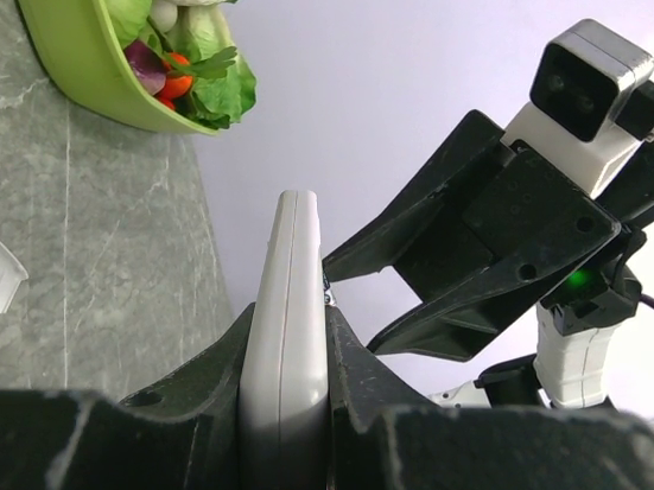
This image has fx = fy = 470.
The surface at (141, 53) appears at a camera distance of 46.1 centimeters.
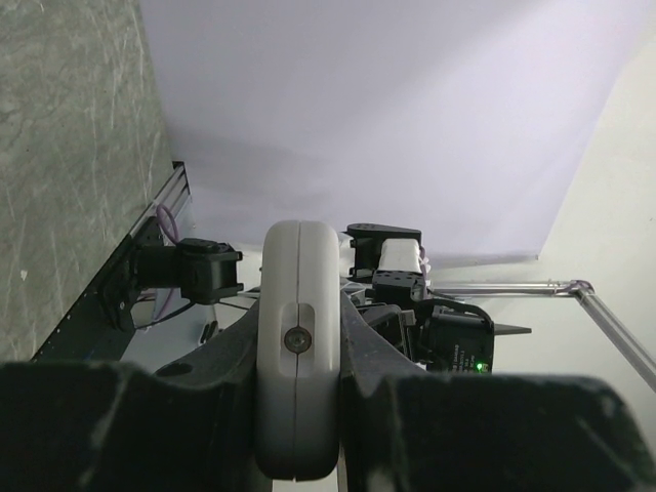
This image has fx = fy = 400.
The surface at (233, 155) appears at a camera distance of 80.4 centimeters.
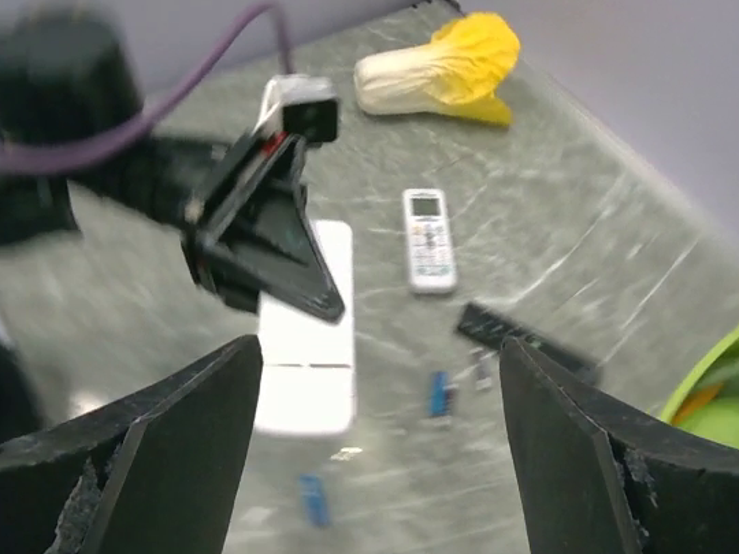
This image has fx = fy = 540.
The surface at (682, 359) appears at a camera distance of 55.2 centimeters.
